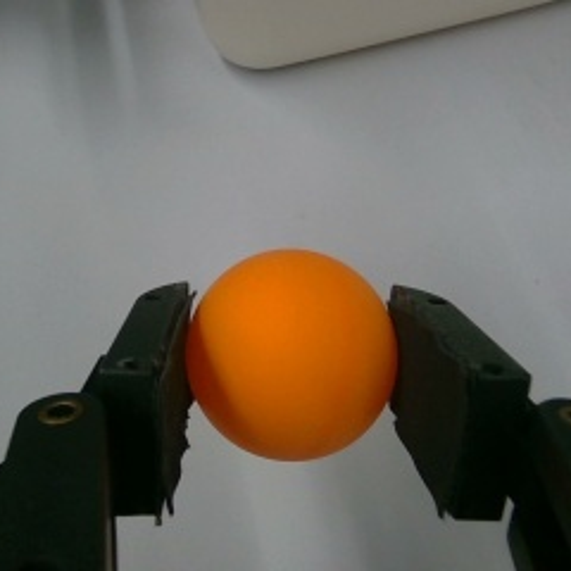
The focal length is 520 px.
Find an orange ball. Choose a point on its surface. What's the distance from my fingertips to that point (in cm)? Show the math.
Where the fingertips would meet: pixel (278, 315), depth ~ 11.2 cm
Orange ball: pixel (291, 336), depth ~ 8.4 cm
Forward = object depth - fingertip depth = 8.4 - 11.2 = -2.8 cm
Right of the fingertips ~ 0.0 cm
Down from the fingertips ~ 0.2 cm
Total distance = sqrt(forward**2 + right**2 + down**2) = sqrt((-2.8)**2 + 0.0**2 + 0.2**2) = 2.8 cm
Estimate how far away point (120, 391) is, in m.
0.07
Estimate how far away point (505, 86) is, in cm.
26.5
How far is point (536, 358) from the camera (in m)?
0.20
